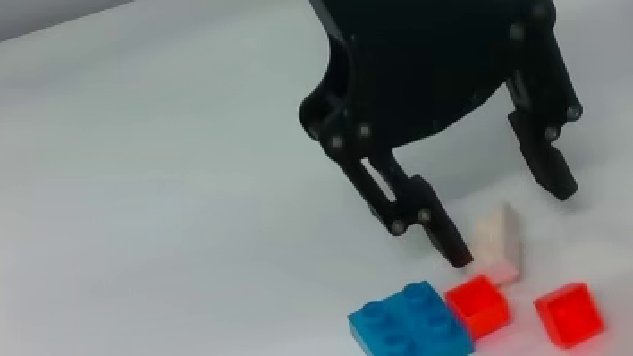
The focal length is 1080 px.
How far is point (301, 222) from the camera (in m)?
0.44
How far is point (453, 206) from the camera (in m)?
0.43
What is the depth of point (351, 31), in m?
0.33
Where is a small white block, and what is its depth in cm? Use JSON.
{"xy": [497, 242], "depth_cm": 38.7}
